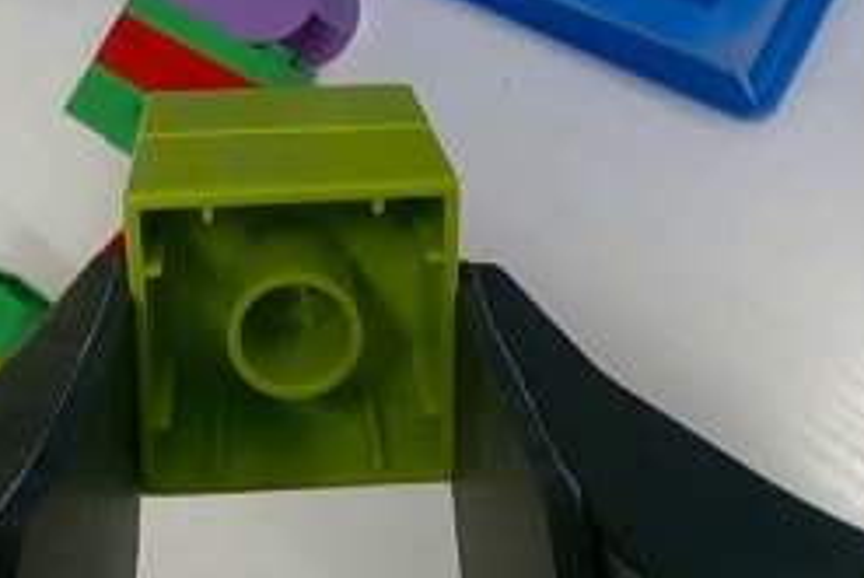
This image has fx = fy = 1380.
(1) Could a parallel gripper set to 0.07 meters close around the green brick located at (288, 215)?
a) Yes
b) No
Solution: a)
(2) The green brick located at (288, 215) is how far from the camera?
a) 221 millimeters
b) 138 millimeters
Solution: b)
